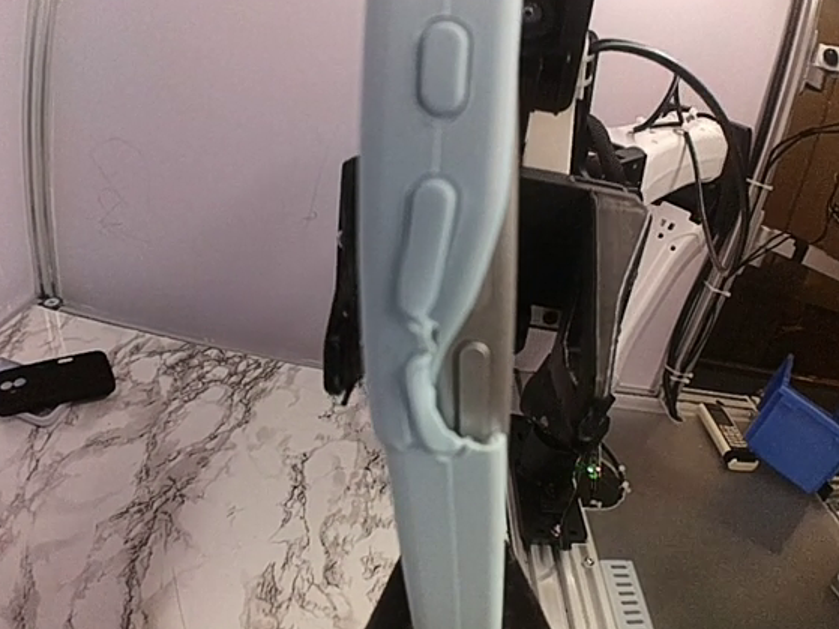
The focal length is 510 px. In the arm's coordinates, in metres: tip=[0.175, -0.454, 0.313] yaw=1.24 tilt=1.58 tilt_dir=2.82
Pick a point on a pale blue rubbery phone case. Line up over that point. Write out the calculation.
Pale blue rubbery phone case: at (443, 532)
Going straight down, the gripper lands: below the picture
Offset right in the picture ≈ -0.011 m
Offset up in the picture ≈ -0.027 m (measured parallel to the ground, though from here the point appears above the landing spot)
Picture right, in the arm's axes = (cos(yaw), sin(yaw)) = (cos(1.24), sin(1.24)) = (0.325, 0.946)
Picture up, in the arm's axes = (-sin(yaw), cos(yaw)) = (-0.946, 0.325)
Move = offset right × picture right + offset up × picture up = -0.011 × (0.325, 0.946) + (-0.027) × (-0.946, 0.325) = (0.022, -0.019) m
Target = tip + move = (0.175, -0.454) + (0.022, -0.019) = (0.197, -0.473) m
Length of the move = √(0.022² + (-0.019)²) = 0.029 m
Lined up already (within 0.02 m)? 0.029 ≥ 0.02, so no
